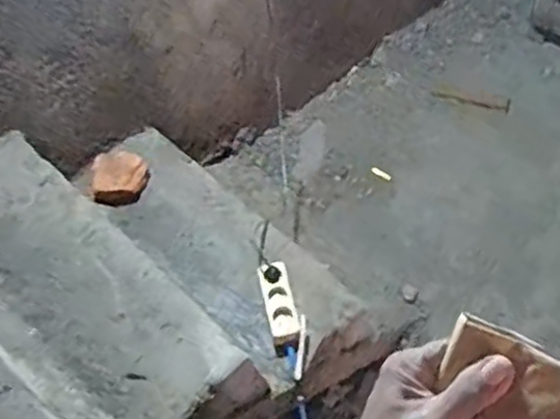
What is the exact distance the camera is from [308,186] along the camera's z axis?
1.94m

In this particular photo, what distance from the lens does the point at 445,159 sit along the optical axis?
2006 mm

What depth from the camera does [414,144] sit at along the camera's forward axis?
80.61 inches

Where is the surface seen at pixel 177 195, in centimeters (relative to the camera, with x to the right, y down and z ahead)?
(-22.4, -3.1, 156.5)

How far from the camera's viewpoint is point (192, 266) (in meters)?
1.49

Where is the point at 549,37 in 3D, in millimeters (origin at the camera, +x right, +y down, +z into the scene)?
(863, -552, 2165)

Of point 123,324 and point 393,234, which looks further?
point 393,234

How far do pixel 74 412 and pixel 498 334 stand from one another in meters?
0.85

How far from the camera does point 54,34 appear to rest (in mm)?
1397

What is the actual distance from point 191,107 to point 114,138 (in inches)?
10.06

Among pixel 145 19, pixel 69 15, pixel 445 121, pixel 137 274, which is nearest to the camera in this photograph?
pixel 137 274

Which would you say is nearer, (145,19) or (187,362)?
(187,362)

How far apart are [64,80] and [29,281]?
0.44 m

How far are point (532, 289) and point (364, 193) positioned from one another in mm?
528

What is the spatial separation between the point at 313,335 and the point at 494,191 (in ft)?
2.81

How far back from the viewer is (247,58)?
6.102ft

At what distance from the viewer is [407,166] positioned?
1999 millimetres

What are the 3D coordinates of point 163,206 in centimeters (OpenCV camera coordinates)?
(-25.3, -0.6, 156.7)

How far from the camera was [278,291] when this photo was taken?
53.96 inches

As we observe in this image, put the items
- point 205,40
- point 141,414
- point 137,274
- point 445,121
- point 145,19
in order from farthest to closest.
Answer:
1. point 445,121
2. point 205,40
3. point 145,19
4. point 137,274
5. point 141,414

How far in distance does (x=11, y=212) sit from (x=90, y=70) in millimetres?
348

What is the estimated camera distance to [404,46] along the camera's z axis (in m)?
2.25

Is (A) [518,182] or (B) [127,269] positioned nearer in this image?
(B) [127,269]
